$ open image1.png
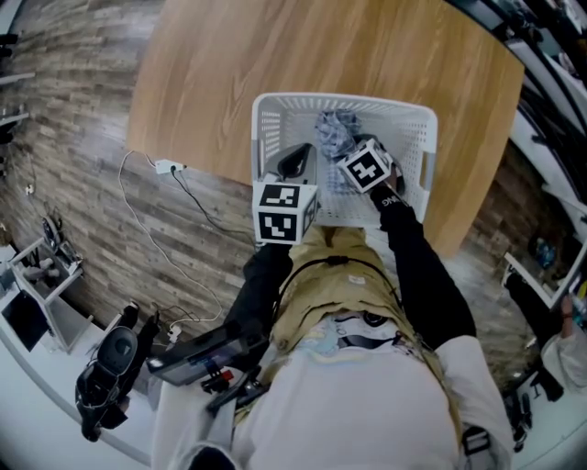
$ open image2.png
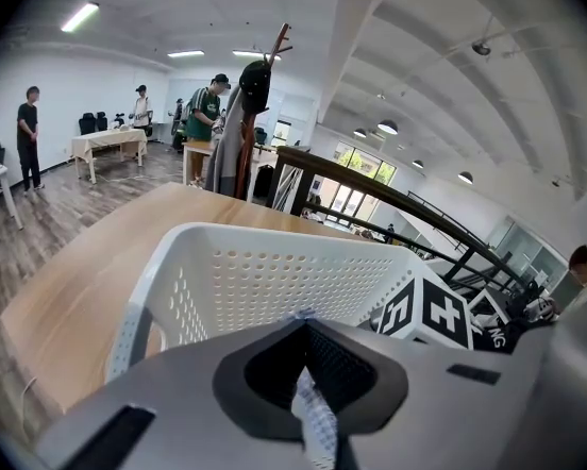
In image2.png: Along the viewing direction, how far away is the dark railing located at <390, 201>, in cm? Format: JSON {"estimate_cm": 75.1}
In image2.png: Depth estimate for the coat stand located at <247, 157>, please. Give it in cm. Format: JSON {"estimate_cm": 92.6}
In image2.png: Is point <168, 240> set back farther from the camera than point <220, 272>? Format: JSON {"estimate": false}
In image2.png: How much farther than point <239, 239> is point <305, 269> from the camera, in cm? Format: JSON {"estimate_cm": 4.3}
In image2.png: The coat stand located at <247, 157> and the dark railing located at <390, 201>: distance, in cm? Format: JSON {"estimate_cm": 86.2}
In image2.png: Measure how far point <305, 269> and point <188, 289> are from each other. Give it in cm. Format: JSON {"estimate_cm": 14.4}
